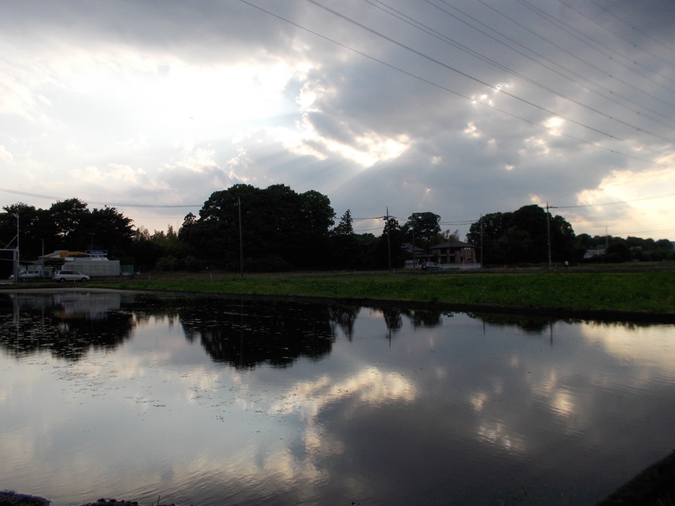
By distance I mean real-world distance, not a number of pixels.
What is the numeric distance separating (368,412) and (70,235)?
248ft

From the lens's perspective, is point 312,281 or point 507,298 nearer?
point 507,298

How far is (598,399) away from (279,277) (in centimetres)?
3874

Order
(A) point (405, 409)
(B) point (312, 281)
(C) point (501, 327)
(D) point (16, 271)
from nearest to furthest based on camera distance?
(A) point (405, 409)
(C) point (501, 327)
(B) point (312, 281)
(D) point (16, 271)

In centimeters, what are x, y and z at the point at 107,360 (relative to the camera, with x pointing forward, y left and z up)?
(932, 493, -229)

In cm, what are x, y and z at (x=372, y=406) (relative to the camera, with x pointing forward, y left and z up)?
(607, -49, -215)

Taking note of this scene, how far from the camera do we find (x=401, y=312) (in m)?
17.1

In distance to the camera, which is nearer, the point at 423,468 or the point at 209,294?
the point at 423,468

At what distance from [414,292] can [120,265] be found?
56.1 meters

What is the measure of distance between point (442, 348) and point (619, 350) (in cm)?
369

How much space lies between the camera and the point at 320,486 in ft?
13.1

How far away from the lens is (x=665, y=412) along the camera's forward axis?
5.69m

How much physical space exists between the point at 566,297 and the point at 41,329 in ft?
61.0

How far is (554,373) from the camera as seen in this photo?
24.7 feet

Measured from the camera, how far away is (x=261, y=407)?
612cm

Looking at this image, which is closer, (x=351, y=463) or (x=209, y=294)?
(x=351, y=463)

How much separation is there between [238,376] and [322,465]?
12.5 ft

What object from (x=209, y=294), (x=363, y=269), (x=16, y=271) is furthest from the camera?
(x=363, y=269)

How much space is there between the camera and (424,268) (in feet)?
205

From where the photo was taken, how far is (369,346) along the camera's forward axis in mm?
10320

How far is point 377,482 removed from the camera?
4.03 metres

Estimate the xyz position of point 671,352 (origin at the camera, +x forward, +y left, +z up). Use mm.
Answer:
(9047, -6941, -2076)

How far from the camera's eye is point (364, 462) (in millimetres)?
4395
